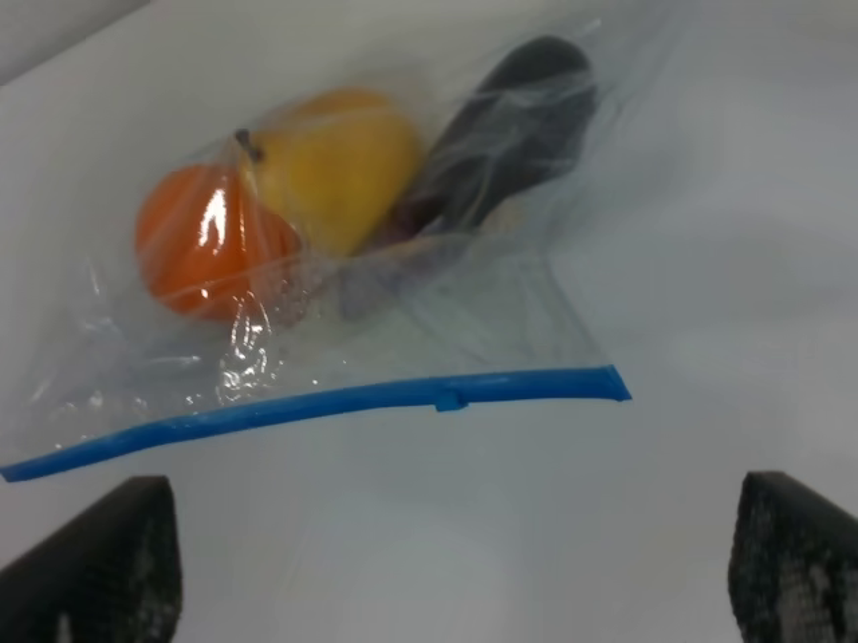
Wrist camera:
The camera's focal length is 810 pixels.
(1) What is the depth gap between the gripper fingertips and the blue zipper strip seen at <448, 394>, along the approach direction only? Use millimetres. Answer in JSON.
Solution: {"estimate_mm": 172}
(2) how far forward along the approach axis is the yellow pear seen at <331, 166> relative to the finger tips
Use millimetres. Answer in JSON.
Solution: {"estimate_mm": 209}
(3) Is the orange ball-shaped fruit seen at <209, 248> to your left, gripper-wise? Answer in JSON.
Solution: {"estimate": true}
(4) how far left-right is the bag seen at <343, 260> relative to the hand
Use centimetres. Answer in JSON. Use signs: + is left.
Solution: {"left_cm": 3.1}
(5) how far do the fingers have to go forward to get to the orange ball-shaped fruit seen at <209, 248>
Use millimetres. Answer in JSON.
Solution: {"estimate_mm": 232}
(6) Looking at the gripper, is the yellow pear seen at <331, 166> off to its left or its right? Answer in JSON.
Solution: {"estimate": "left"}
